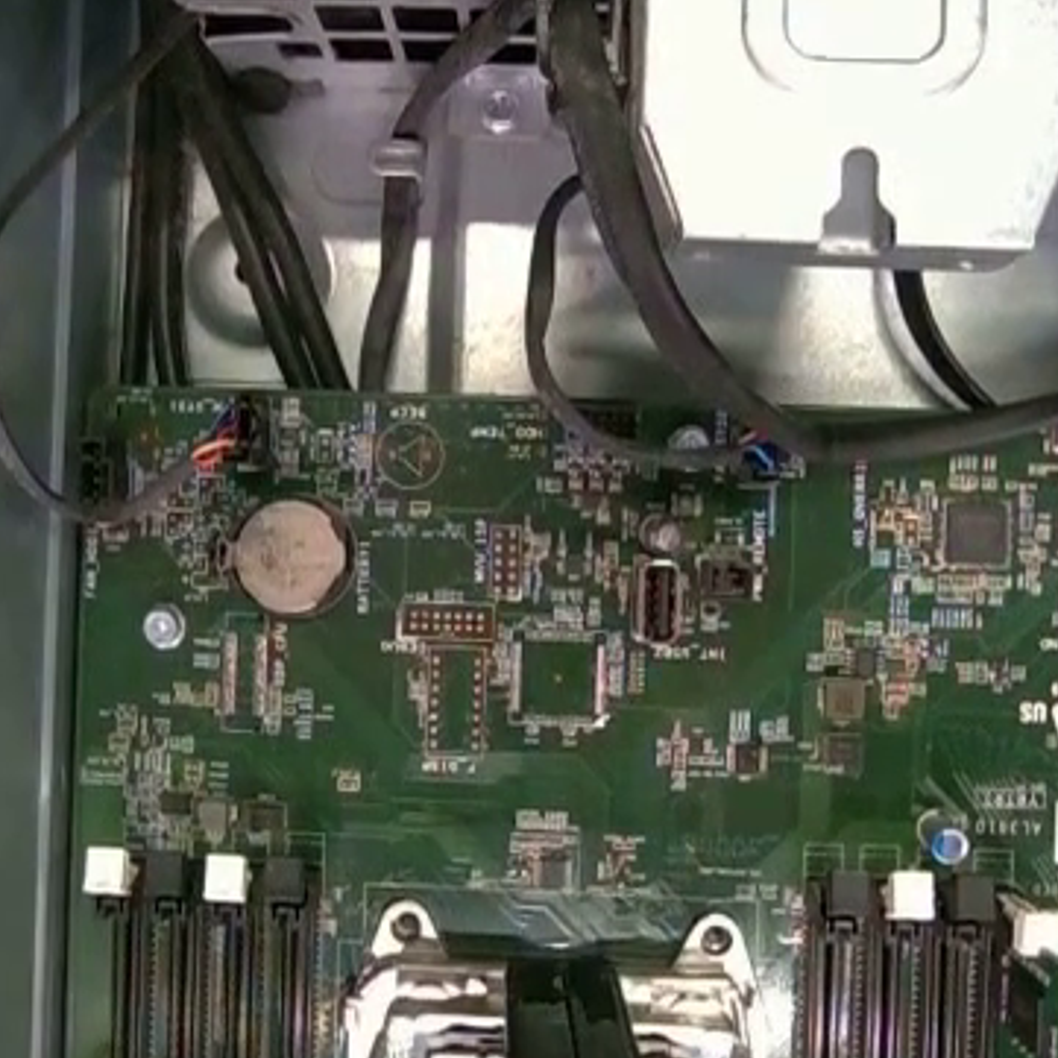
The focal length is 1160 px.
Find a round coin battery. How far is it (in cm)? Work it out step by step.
Location: (291, 558)
Edge pixels: (251, 597), (332, 516)
Size in the image = sqrt((332 - 251)^2 + (597 - 516)^2) = 115 px
True size ≈ 2.0 cm
Depth = focal length * true size / size in the image = 1160 * 2.0 / 115 = 20.2 cm
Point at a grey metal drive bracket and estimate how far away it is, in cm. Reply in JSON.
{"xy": [868, 4], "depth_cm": 12.8}
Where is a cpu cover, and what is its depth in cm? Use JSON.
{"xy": [429, 971], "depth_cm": 19.9}
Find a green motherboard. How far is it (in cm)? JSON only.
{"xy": [737, 684], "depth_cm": 20.9}
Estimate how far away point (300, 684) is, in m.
0.21
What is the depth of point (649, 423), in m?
0.21
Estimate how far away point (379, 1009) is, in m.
0.20
